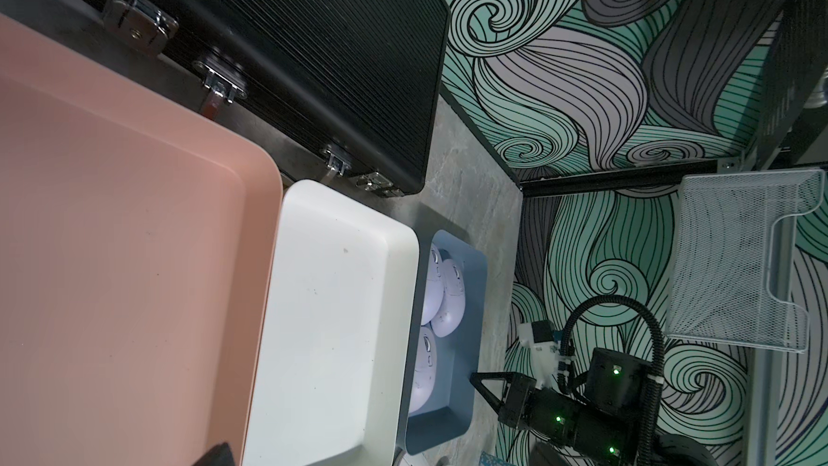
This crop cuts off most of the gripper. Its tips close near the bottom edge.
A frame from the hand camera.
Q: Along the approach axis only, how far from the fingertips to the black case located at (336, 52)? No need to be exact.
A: 22cm
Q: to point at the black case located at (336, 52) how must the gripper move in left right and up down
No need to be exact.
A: left 3cm; up 12cm
